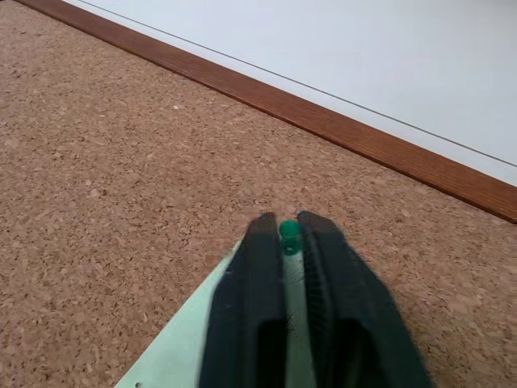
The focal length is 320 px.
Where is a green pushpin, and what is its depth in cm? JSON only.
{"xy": [290, 234], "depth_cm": 9.6}
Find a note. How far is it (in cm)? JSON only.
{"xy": [181, 343], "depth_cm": 9.1}
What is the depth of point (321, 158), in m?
0.137
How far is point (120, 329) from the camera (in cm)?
9.4
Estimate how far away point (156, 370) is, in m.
0.087
